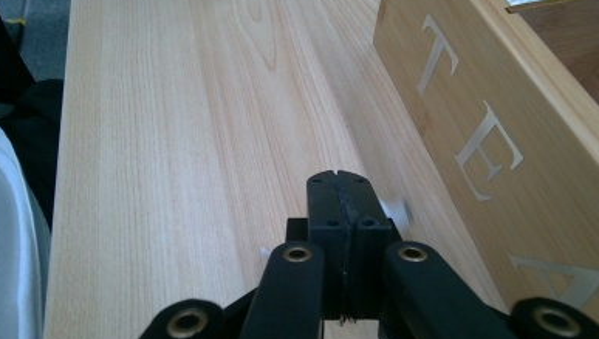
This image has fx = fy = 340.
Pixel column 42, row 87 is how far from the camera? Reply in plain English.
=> Somewhere near 29.2 cm.
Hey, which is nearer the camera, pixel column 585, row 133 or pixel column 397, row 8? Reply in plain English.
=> It looks like pixel column 585, row 133 is nearer.
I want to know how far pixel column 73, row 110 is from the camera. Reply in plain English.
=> 19.7 cm.
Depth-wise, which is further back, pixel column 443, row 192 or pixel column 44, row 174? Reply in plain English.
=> Pixel column 44, row 174, by depth.
